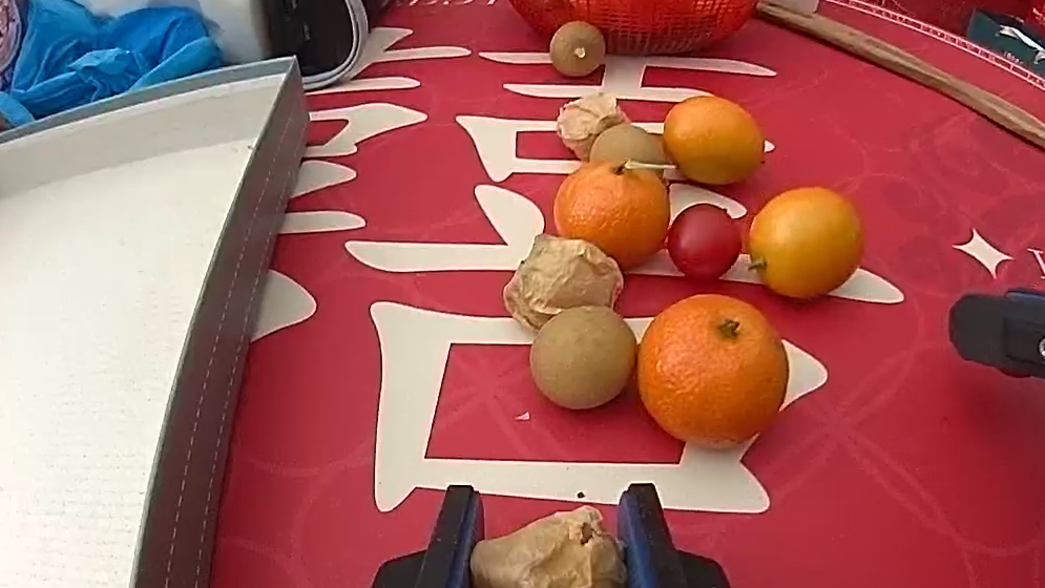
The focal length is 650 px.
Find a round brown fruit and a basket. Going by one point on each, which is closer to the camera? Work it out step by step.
Round brown fruit: at (583, 354), depth ~ 15.3 cm
Basket: at (642, 13), depth ~ 27.0 cm
Compare the depths: 15.3 < 27.0
Answer: round brown fruit
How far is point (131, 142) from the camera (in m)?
0.23
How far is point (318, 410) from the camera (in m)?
0.17
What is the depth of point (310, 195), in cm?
23.1
